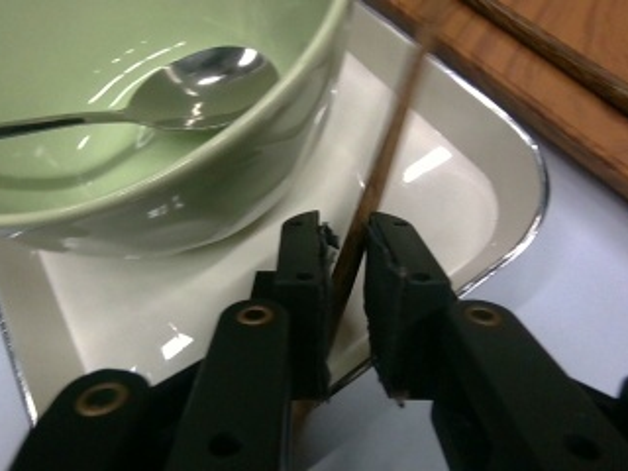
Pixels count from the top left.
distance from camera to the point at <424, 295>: 3 inches.
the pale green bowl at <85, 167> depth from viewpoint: 6 inches.
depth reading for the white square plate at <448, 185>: 5 inches.
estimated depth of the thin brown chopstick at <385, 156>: 5 inches.
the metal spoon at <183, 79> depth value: 5 inches.
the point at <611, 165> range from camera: 5 inches.
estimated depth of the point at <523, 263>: 5 inches.
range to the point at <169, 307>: 5 inches.
